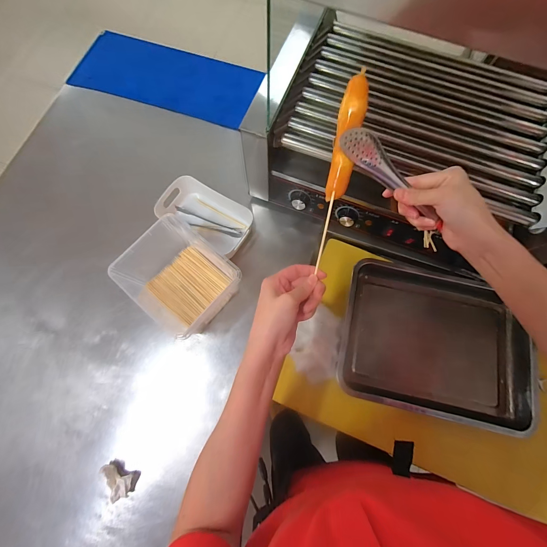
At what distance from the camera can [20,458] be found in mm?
500

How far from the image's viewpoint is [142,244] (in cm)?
52.2

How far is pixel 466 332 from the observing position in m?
0.630

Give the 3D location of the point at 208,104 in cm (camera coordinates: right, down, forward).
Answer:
(-17.2, -44.7, 72.0)

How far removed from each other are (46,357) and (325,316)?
1.878 ft

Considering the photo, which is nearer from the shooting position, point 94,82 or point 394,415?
point 394,415

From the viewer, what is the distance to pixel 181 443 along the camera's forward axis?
534 millimetres

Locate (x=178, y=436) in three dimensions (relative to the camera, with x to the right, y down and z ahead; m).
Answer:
(-0.191, 0.325, 0.543)

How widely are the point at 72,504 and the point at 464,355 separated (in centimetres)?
84.3

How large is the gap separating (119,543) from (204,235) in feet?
1.921

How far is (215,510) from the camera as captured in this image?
0.282 metres

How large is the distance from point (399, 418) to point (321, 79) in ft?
2.241

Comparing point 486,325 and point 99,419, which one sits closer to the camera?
point 99,419

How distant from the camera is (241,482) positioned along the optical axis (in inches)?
11.72

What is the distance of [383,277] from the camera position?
648 millimetres

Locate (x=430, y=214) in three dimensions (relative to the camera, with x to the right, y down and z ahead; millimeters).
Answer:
(188, -71, 326)

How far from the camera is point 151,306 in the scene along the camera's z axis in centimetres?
56.7

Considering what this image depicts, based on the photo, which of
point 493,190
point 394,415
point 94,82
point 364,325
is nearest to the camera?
point 493,190

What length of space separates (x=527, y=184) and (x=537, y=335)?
1.079 ft

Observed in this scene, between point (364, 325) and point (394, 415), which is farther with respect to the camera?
point (364, 325)

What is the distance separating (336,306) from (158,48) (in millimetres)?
923

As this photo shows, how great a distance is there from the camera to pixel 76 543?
1.548ft

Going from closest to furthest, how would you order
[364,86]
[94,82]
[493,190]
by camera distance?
1. [364,86]
2. [493,190]
3. [94,82]
